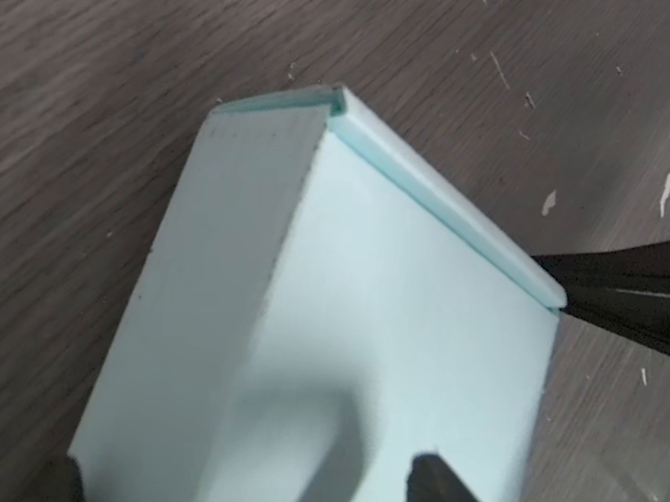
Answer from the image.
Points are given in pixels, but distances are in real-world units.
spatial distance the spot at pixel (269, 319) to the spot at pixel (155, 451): 3.0 cm.
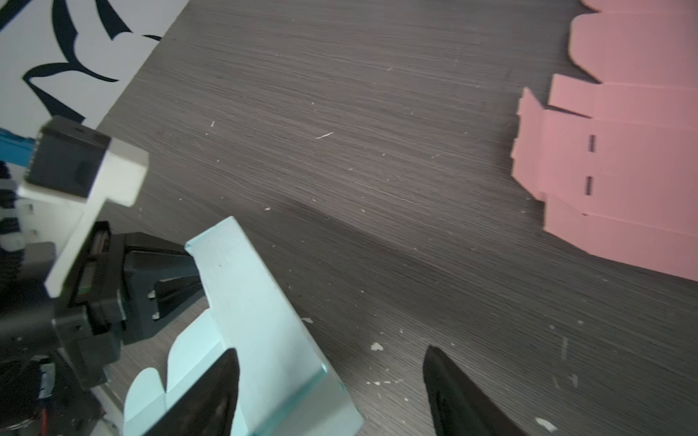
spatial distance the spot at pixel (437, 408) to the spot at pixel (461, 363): 16.3 cm.
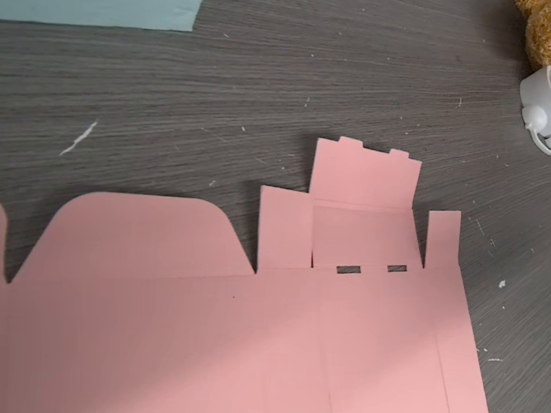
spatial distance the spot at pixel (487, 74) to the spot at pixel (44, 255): 46.4 cm.
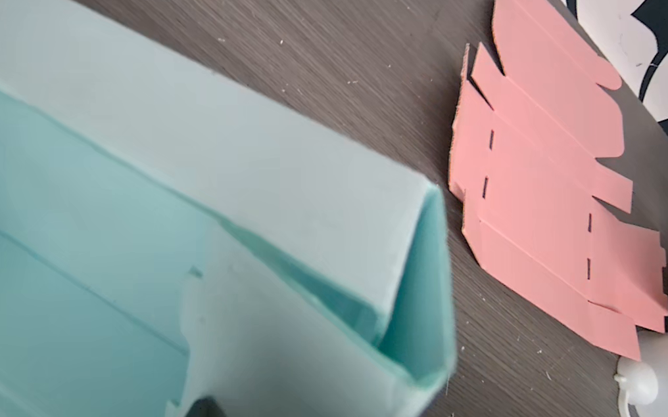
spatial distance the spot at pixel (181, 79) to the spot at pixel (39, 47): 3.1 cm.
